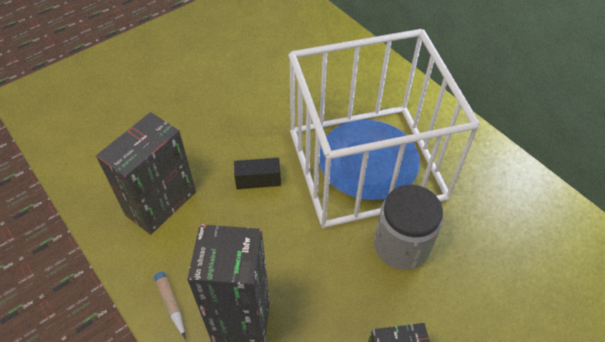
[INFO] Euclidean the box near (148, 172)–the marker near (170, 301): 188mm.
[INFO] depth of the surface at (517, 124): 1176mm.
[INFO] distance from the surface at (182, 169) to the plate near (377, 159): 334mm.
[INFO] depth reading for the box near (148, 172): 774mm.
[INFO] measured depth of the plate near (377, 159): 951mm.
[INFO] depth reading for the marker near (170, 301): 781mm.
[INFO] distance from camera to the surface at (182, 169): 844mm.
[INFO] the surface at (367, 126) distance from viewpoint: 985mm.
